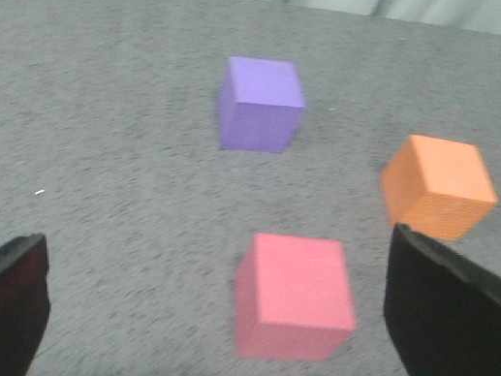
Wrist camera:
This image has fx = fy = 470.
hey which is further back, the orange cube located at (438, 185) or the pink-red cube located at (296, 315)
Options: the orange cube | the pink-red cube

the orange cube

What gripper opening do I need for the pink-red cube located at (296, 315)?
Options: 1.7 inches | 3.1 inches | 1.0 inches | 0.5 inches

3.1 inches

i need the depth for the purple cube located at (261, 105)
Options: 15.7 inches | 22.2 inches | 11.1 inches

15.7 inches

